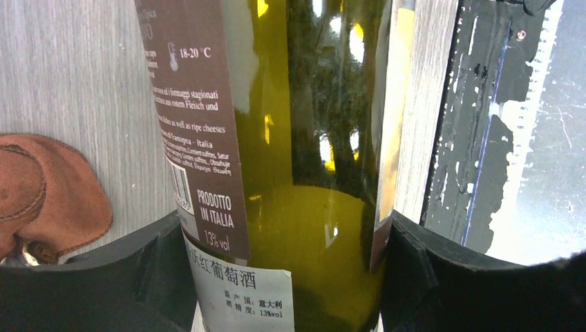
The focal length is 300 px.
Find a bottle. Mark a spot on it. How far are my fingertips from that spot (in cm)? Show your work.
Where the fingertips would meet: at (288, 203), depth ≈ 14.9 cm
Bottle: at (267, 67), depth ≈ 6.0 cm
Forward = object depth - fingertip depth = 6.0 - 14.9 = -8.9 cm
Right of the fingertips ≈ -0.3 cm
Down from the fingertips ≈ -3.8 cm
Straight-line distance = √(forward² + right² + down²) = √((-8.9)² + (-0.3)² + (-3.8)²) = 9.7 cm
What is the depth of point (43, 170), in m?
0.223
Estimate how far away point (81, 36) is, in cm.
23.3
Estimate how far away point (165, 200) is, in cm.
27.5
